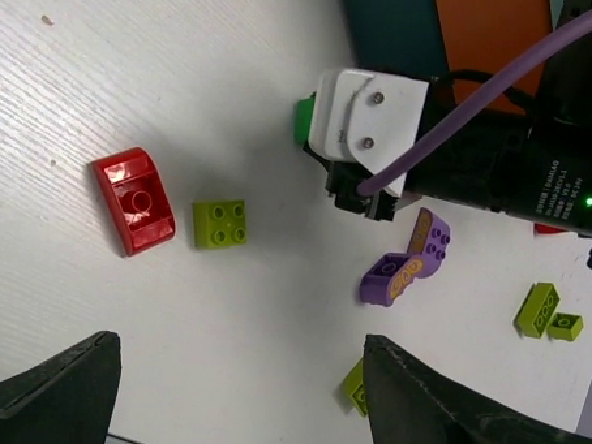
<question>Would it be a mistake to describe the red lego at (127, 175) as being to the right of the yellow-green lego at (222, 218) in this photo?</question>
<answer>Yes.</answer>
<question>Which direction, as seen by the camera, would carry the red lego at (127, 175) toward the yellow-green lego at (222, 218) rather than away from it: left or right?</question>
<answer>Right.</answer>
